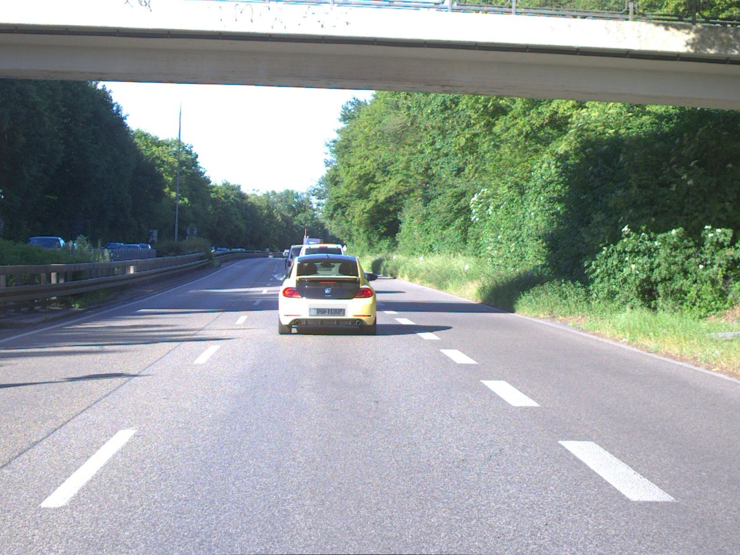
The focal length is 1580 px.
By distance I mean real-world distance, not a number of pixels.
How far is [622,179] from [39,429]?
28446 mm

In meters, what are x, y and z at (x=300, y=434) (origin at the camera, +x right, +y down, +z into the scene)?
(-0.59, 1.33, 13.46)

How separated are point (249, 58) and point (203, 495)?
916 inches

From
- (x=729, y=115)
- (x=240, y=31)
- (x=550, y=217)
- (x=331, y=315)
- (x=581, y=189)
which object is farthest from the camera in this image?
(x=550, y=217)

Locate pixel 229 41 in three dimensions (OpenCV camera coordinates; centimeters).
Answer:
(-283, -471, 3179)

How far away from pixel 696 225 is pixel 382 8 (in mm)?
8941

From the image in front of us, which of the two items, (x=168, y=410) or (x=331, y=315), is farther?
(x=331, y=315)

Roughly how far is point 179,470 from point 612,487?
3.02 m

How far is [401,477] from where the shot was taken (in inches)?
431

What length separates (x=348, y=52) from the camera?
3227cm

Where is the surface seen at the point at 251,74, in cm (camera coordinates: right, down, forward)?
(-245, -416, 3262)

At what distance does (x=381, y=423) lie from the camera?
1438 cm

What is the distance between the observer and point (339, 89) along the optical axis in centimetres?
3493

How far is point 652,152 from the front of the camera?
37508 millimetres

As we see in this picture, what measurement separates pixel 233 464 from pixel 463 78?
2217 cm

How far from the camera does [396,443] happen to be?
1291 centimetres

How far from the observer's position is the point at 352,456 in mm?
12084

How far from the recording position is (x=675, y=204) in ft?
124

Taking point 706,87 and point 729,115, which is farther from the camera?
point 729,115

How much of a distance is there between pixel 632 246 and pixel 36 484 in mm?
28349

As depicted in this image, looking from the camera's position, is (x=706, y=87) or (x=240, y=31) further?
(x=706, y=87)

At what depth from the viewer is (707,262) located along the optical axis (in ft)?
122

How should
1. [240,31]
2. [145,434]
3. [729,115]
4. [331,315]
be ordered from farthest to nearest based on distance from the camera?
[729,115], [240,31], [331,315], [145,434]
